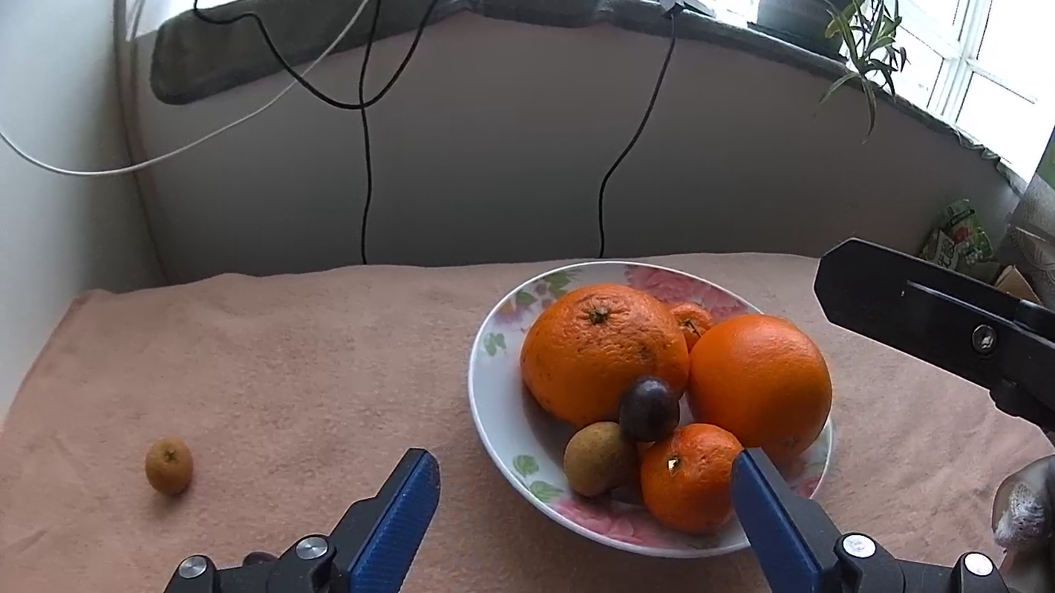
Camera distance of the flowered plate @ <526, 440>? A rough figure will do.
around 18cm

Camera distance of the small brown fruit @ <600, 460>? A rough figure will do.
around 16cm

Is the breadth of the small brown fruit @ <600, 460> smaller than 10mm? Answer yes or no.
no

